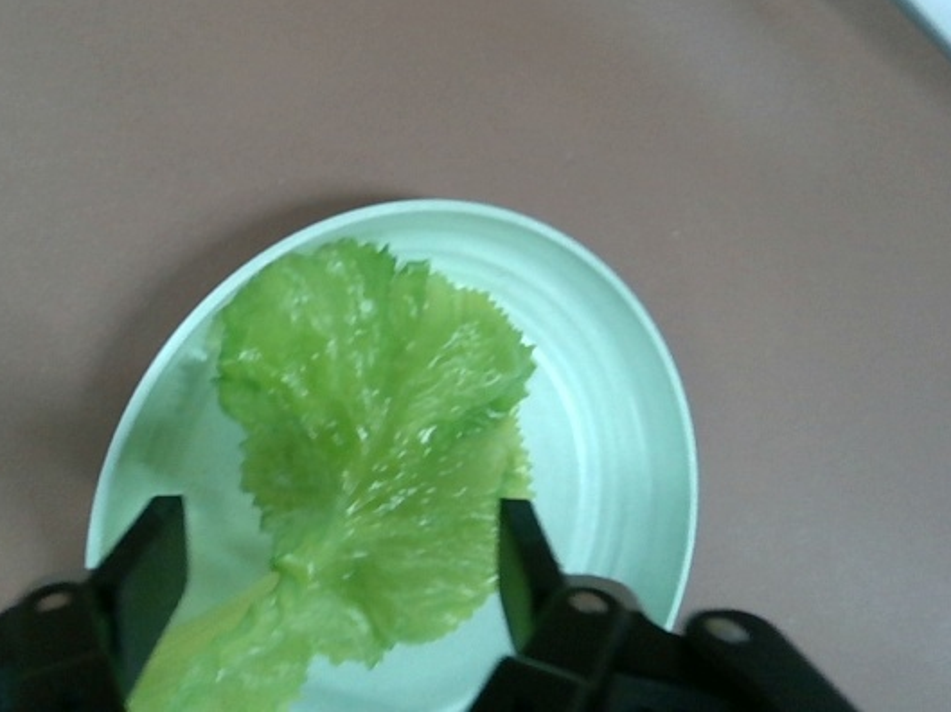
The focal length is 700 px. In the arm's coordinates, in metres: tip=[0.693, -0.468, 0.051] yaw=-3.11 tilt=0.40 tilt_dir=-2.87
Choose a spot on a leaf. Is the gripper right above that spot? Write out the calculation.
Leaf: at (371, 425)
Going straight down, the gripper lands at: (310, 520)
Gap right in the picture ≈ 0.020 m
Gap up in the picture ≈ 0.023 m
Picture right, in the arm's axes = (cos(yaw), sin(yaw)) = (cos(-3.11), sin(-3.11)) = (-1.000, -0.032)
Picture up, in the arm's axes = (-sin(yaw), cos(yaw)) = (0.032, -1.000)
Move = gap right × picture right + gap up × picture up = 0.020 × (-1.000, -0.032) + 0.023 × (0.032, -1.000) = (-0.019, -0.024) m
Target = tip + move = (0.693, -0.468) + (-0.019, -0.024) = (0.674, -0.492) m
Length of the move = √((-0.019)² + (-0.024)²) = 0.031 m
Lined up (within 0.02 m)? 0.031 ≥ 0.02, so no
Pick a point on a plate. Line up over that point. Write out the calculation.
Plate: at (613, 425)
Going straight down, the gripper lands at: (310, 520)
Gap right in the picture ≈ 0.112 m
Gap up in the picture ≈ 0.012 m
Picture right, in the arm's axes = (cos(yaw), sin(yaw)) = (cos(-3.11), sin(-3.11)) = (-1.000, -0.032)
Picture up, in the arm's axes = (-sin(yaw), cos(yaw)) = (0.032, -1.000)
Move = gap right × picture right + gap up × picture up = 0.112 × (-1.000, -0.032) + 0.012 × (0.032, -1.000) = (-0.112, -0.016) m
Target = tip + move = (0.693, -0.468) + (-0.112, -0.016) = (0.581, -0.484) m
Length of the move = √((-0.112)² + (-0.016)²) = 0.113 m
Lined up to begin with (within 0.02 m)? 0.113 ≥ 0.02, so no
